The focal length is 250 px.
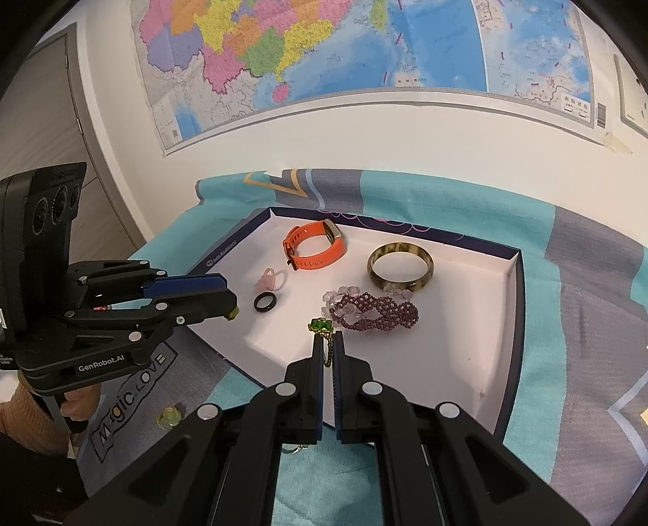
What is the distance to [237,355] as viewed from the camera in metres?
0.192

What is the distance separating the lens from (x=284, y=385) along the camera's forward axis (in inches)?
3.19

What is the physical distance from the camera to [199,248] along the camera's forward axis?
1.127ft

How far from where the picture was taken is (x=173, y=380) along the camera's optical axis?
183 mm

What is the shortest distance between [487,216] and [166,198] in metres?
0.965

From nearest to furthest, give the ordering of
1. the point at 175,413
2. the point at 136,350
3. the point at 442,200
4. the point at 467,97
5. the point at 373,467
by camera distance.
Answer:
1. the point at 136,350
2. the point at 373,467
3. the point at 175,413
4. the point at 467,97
5. the point at 442,200

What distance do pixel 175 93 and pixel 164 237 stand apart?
0.352 m

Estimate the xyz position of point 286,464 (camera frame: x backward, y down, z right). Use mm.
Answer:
(-123, 116, -24)

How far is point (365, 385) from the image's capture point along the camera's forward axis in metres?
0.080

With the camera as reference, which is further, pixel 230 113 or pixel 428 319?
pixel 230 113

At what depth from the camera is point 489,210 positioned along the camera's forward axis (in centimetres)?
23.3

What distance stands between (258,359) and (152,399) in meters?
0.118

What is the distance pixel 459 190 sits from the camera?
247 millimetres

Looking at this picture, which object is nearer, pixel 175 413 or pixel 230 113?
pixel 175 413

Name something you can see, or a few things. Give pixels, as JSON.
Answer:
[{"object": "gold chain", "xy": [322, 326]}, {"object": "purple bracelet", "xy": [375, 312]}]

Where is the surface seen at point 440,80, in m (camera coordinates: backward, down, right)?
(-0.181, -0.216, 0.125)

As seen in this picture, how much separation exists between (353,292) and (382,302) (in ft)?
0.087

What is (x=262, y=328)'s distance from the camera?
20.8 centimetres
